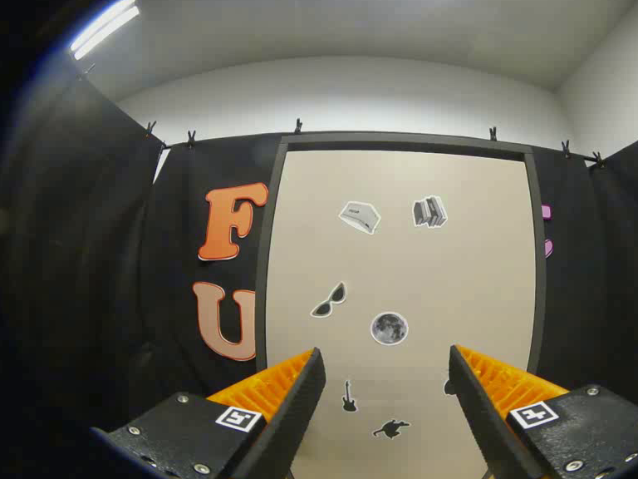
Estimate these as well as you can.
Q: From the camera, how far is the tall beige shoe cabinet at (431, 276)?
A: Estimated at 247 mm.
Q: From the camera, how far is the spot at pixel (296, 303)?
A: Estimated at 285 mm.
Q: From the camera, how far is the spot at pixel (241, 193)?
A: Estimated at 928 mm.
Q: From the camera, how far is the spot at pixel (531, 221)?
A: Estimated at 219 mm.
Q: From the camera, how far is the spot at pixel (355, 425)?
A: Estimated at 243 mm.
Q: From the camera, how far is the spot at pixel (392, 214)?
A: Estimated at 269 mm.
